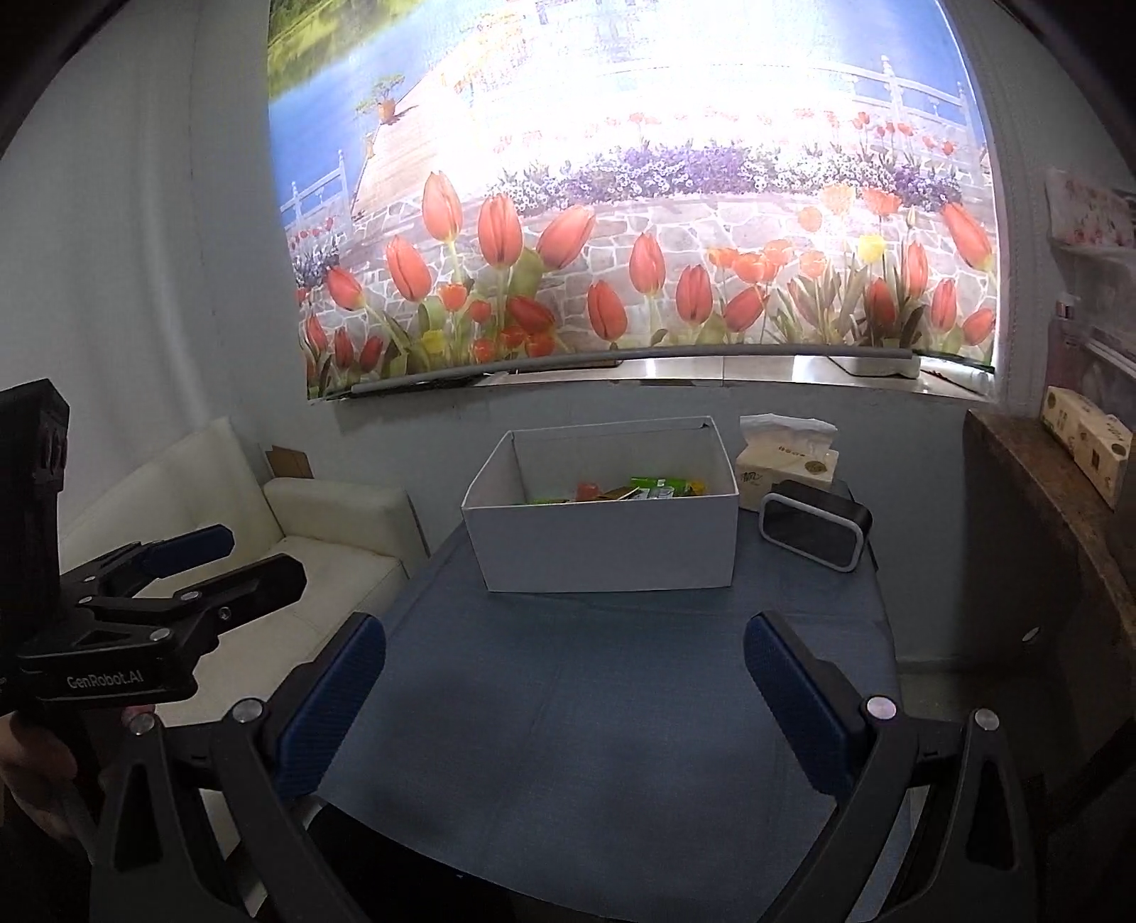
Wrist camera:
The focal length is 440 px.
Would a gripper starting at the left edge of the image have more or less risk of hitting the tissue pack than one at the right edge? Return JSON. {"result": "less"}
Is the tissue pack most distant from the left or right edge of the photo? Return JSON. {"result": "left"}
